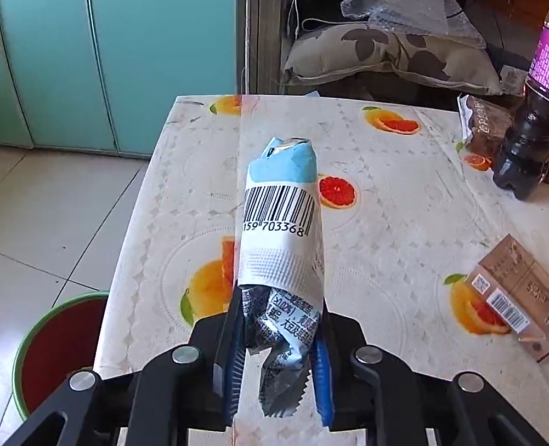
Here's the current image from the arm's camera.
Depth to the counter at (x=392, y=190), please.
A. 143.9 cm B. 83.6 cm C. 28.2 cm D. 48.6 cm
C. 28.2 cm
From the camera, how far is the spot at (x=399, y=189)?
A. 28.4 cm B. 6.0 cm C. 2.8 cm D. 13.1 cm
A. 28.4 cm
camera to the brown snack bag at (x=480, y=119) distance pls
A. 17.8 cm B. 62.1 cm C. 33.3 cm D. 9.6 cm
C. 33.3 cm
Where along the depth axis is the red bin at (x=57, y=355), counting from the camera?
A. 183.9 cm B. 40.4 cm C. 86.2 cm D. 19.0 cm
B. 40.4 cm
